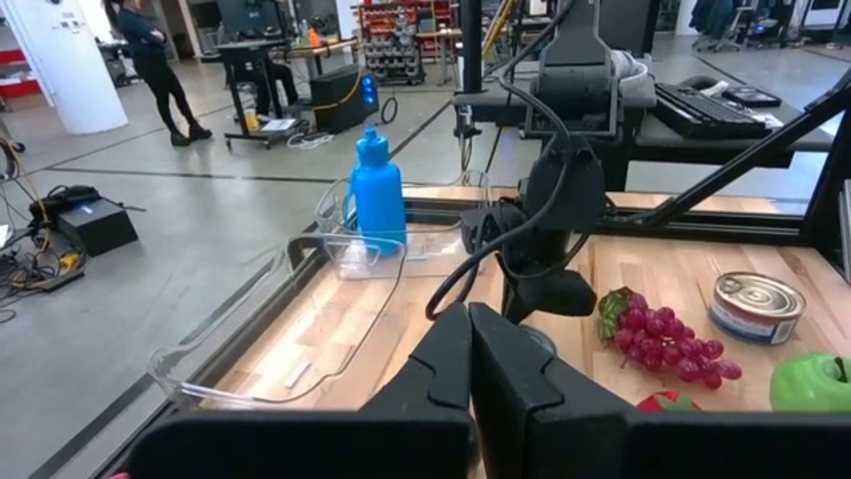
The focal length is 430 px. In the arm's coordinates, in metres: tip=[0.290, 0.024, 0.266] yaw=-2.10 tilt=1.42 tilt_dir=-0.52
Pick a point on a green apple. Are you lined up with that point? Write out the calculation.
Green apple: pixel (811, 379)
Spot straight below the gripper: below the image
Gap right in the image ≈ 0.288 m
Gap up in the image ≈ 0.169 m
Image right, in the arm's axes = (cos(yaw), sin(yaw)) = (cos(-2.10), sin(-2.10)) = (-0.505, -0.863)
Image up, in the arm's axes = (-sin(yaw), cos(yaw)) = (0.863, -0.505)
Move = gap right × image right + gap up × image up = 0.288 × (-0.505, -0.863) + 0.169 × (0.863, -0.505) = (0.000, -0.334) m
New position = tip + move = (0.290, 0.024) + (0.000, -0.334) = (0.290, -0.310) m
Distance to move = √(0.000² + (-0.334)²) = 0.334 m
Lined up (within 0.02 m)? 0.334 ≥ 0.02, so no
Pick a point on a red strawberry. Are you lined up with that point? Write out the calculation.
Red strawberry: pixel (662, 401)
Spot straight below the gripper: below the image
Gap right in the image ≈ 0.163 m
Gap up in the image ≈ 0.159 m
Image right, in the arm's axes = (cos(yaw), sin(yaw)) = (cos(-2.10), sin(-2.10)) = (-0.505, -0.863)
Image up, in the arm's axes = (-sin(yaw), cos(yaw)) = (0.863, -0.505)
Move = gap right × image right + gap up × image up = 0.163 × (-0.505, -0.863) + 0.159 × (0.863, -0.505) = (0.055, -0.221) m
New position = tip + move = (0.290, 0.024) + (0.055, -0.221) = (0.345, -0.197) m
Distance to move = √(0.055² + (-0.221)²) = 0.228 m
Lined up (within 0.02 m)? 0.228 ≥ 0.02, so no
